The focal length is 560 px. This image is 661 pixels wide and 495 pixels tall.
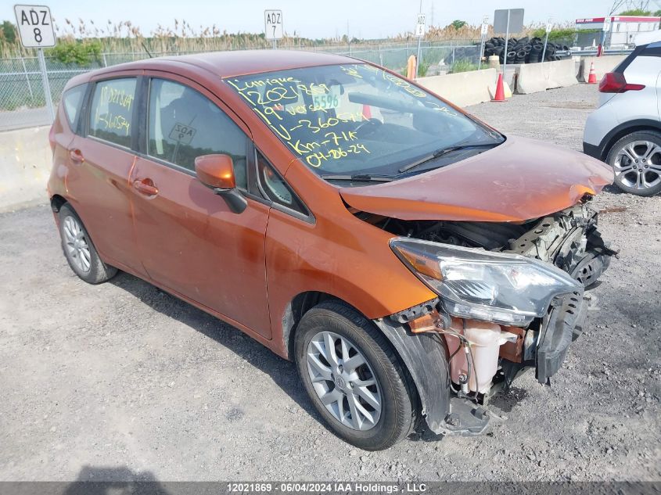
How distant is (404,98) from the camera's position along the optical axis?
3.88m

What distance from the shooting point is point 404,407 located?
256 cm

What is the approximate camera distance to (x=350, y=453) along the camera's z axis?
9.39 ft

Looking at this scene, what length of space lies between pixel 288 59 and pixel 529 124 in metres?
9.33

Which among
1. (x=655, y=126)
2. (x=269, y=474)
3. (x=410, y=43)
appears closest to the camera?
(x=269, y=474)

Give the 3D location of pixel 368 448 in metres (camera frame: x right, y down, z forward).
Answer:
(0.19, 1.02, 2.82)

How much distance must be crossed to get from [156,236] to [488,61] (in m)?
25.7

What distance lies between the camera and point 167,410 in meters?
3.29

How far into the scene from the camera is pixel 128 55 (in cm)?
1858

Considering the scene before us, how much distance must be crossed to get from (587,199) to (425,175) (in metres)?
0.93

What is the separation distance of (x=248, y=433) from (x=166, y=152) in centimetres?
185

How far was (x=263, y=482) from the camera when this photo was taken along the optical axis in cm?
271

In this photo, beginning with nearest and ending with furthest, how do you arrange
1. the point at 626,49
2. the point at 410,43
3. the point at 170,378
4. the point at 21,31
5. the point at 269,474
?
the point at 269,474 → the point at 170,378 → the point at 21,31 → the point at 410,43 → the point at 626,49

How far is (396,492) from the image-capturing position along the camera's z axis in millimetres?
2609

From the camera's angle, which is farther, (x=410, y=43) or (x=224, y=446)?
(x=410, y=43)

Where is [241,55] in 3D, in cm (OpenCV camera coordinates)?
(-61, -132, 384)

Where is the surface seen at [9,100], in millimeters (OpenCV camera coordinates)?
(-10307, -4726, 17922)

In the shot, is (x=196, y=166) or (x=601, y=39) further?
(x=601, y=39)

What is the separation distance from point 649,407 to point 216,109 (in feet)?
9.64

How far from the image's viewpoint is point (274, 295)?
9.79 feet

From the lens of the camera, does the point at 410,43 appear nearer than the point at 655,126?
No

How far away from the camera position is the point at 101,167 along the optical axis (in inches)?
163

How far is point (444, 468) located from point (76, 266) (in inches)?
149
